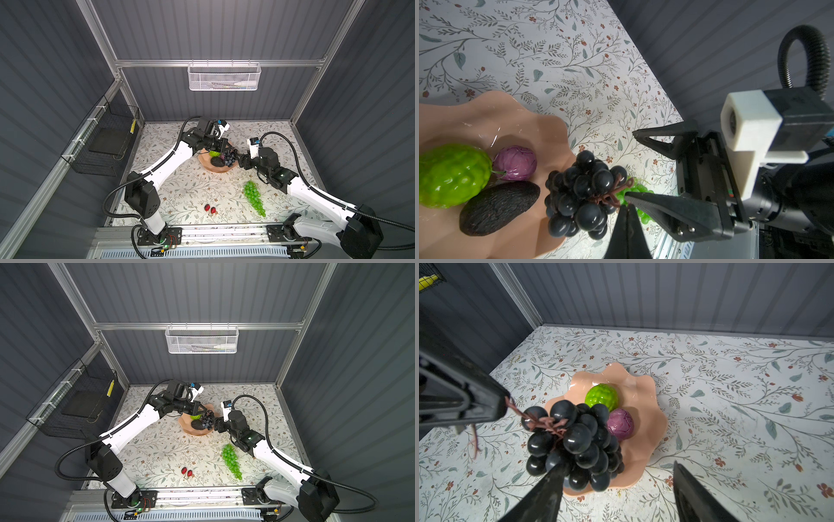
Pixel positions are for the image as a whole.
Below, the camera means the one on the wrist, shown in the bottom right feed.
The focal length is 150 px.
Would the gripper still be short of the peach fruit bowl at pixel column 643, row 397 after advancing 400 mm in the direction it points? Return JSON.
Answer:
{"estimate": false}
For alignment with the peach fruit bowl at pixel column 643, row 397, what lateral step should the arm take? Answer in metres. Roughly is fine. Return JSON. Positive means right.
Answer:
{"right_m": 0.05}
